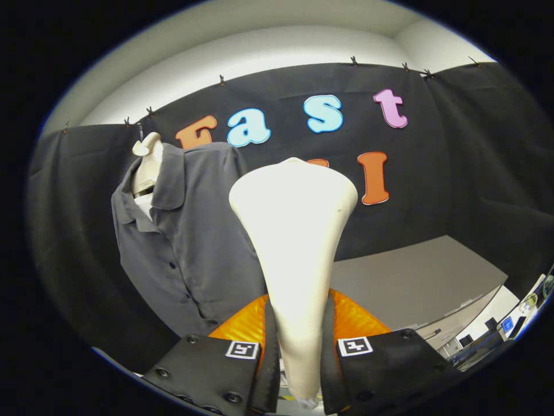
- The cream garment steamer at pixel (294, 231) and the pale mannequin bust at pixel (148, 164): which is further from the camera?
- The farther one is the pale mannequin bust.
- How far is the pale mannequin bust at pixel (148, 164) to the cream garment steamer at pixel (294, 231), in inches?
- Roughly 17.4 in.
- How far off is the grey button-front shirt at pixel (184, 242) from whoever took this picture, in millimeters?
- Around 359 mm.
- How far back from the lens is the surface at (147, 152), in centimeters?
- I'd say 36.7 cm.
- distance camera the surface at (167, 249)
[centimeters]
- The camera is 36.6 cm from the surface at (167, 249).
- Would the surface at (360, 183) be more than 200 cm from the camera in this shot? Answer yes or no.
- no
